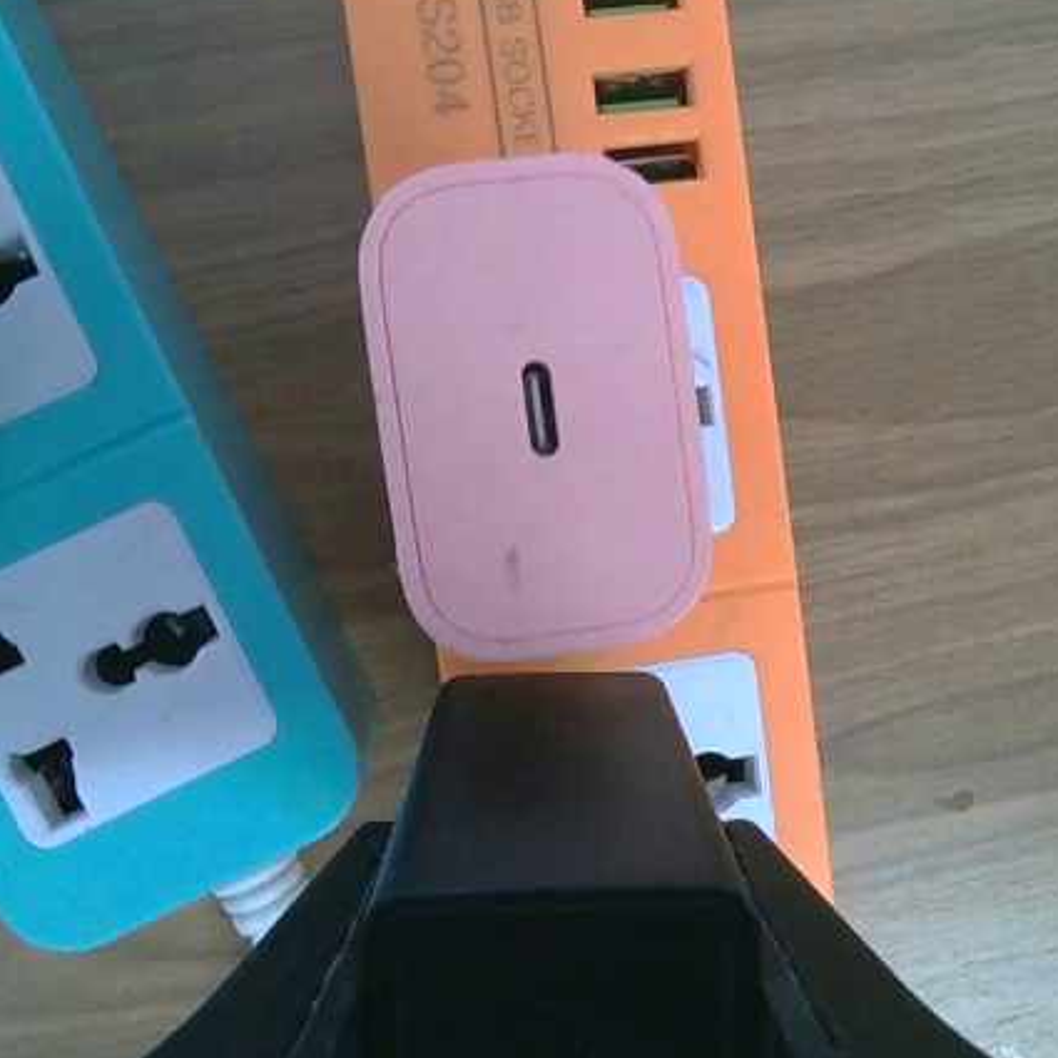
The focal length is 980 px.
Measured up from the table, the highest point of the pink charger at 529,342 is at 0.072 m.
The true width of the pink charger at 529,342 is 0.027 m.
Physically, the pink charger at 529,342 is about 0.042 m in length.
